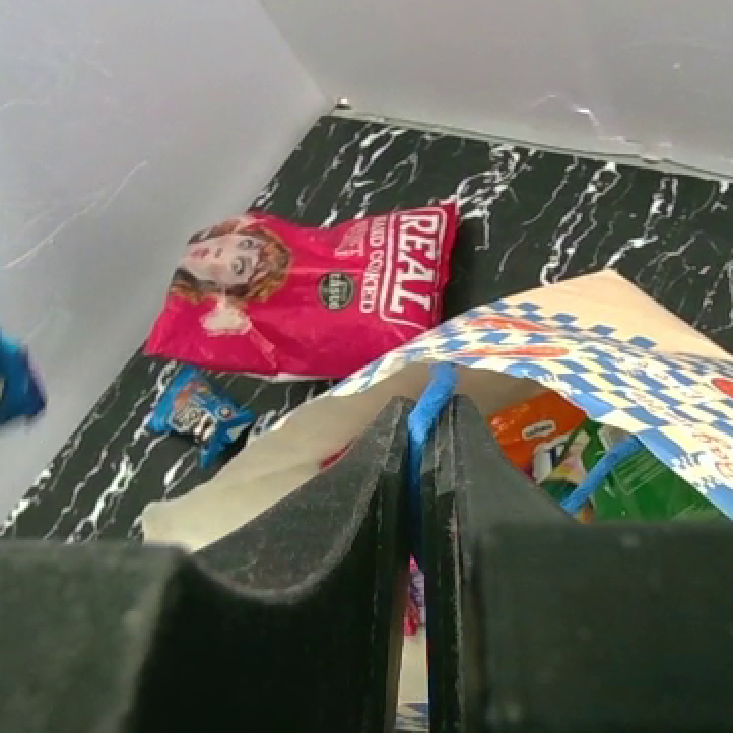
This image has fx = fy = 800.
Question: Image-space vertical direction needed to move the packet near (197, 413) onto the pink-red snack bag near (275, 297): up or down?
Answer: up

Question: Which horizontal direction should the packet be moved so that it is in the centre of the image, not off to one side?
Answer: right

